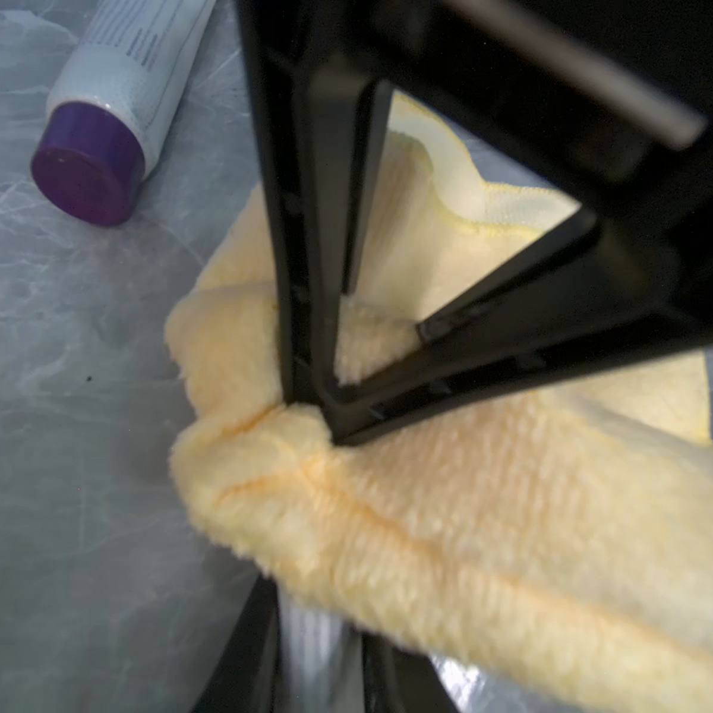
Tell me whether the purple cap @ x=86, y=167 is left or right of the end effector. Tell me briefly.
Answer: Aligning the TCP with the purple cap @ x=86, y=167 requires a shift to the left.
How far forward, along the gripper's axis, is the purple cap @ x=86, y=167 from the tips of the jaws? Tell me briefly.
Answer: Looking down the gripper's axis, the fingertips are behind the purple cap @ x=86, y=167 by 6.0 centimeters.
